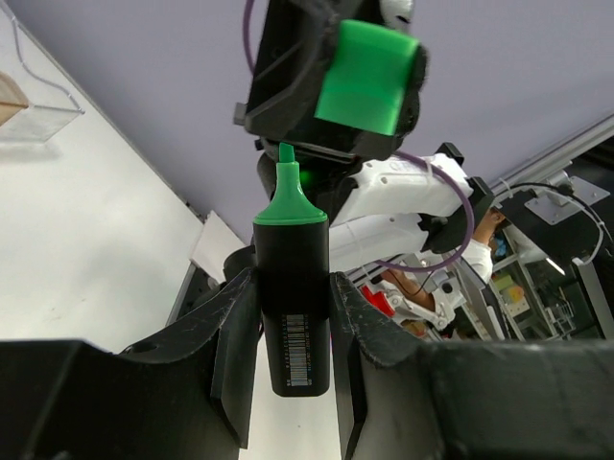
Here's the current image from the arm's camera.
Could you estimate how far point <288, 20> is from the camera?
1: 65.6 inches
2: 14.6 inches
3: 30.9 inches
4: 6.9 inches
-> 4: 6.9 inches
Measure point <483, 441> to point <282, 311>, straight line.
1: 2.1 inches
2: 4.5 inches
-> 2: 4.5 inches
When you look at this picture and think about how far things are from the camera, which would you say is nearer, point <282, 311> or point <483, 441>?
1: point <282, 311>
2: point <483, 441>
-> 2: point <483, 441>
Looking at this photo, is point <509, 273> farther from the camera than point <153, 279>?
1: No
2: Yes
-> 2: Yes
